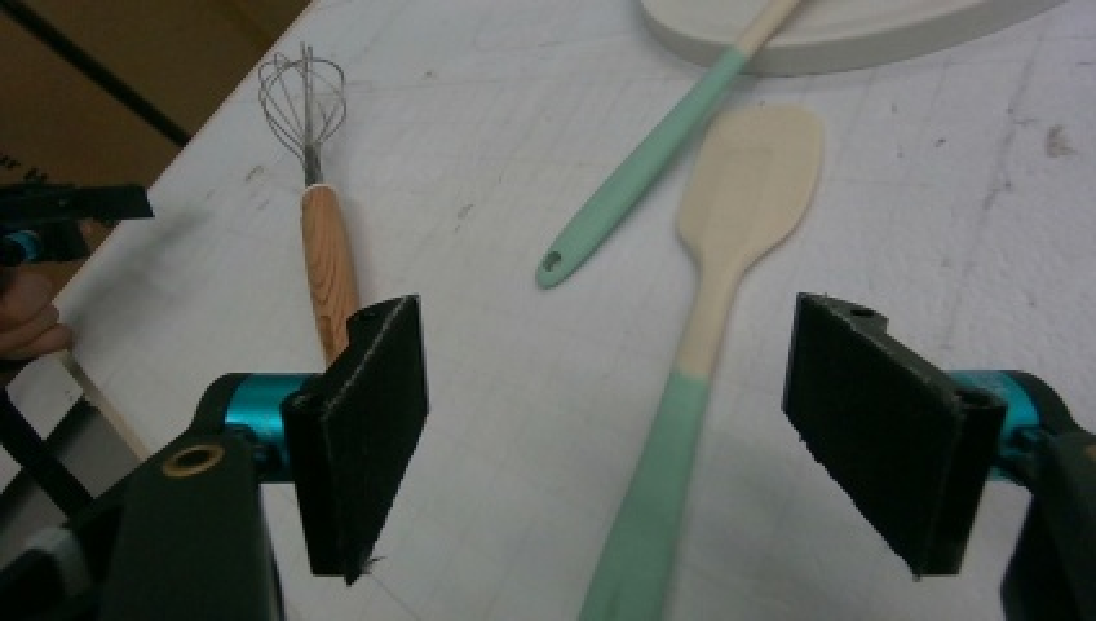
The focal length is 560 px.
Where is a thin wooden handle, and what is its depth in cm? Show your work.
Location: (329, 262)
Endpoints: (308, 276), (351, 269)
Size in pixels = √((351 − 308)² + (276 − 269)²) = 44 px
Physical size ≈ 1.9 cm
Depth = focal length × physical size / size in pixels = 560 × 1.9 / 44 = 24.2 cm
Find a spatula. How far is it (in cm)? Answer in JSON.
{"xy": [756, 174], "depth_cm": 18.1}
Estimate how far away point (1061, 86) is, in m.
0.15
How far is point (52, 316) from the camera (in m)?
0.35
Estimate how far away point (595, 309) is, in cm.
18.4
